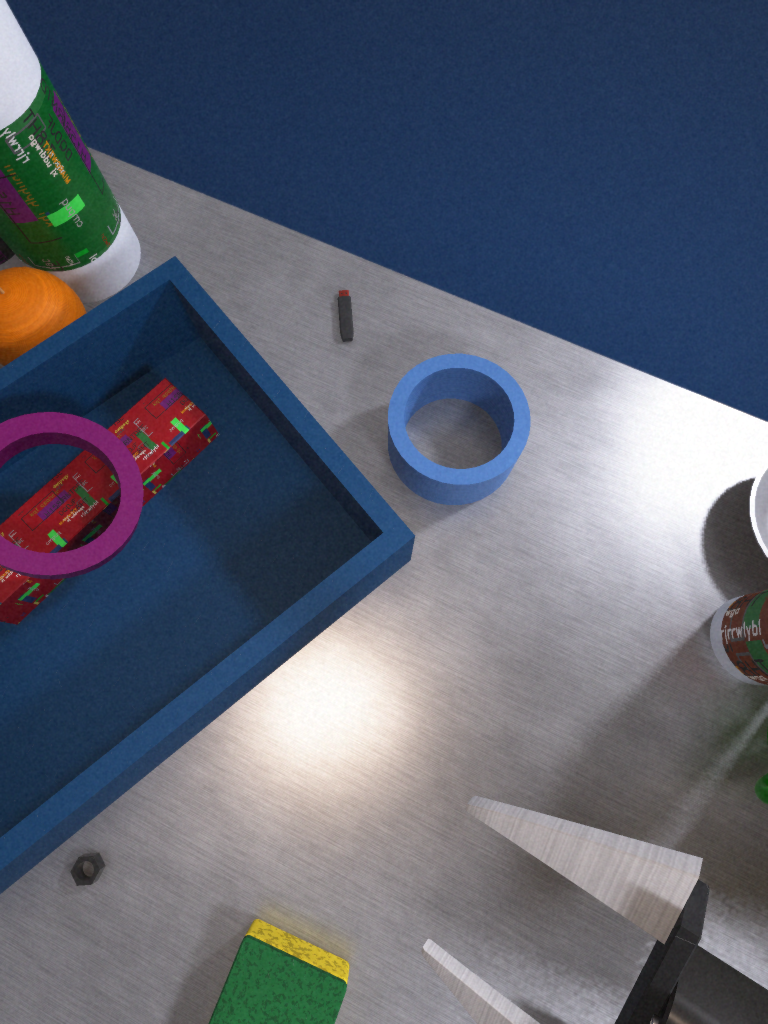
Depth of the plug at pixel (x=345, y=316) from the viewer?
49.2 centimetres
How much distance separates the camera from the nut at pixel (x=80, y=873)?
38.5 centimetres
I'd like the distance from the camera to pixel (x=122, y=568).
44.0 centimetres
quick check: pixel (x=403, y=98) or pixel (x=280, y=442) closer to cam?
pixel (x=280, y=442)
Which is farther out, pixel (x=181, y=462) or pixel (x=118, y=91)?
pixel (x=118, y=91)
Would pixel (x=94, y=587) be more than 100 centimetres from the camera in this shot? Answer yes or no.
no
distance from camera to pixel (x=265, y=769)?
40.5 centimetres
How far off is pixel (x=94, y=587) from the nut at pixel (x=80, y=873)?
18.2 centimetres
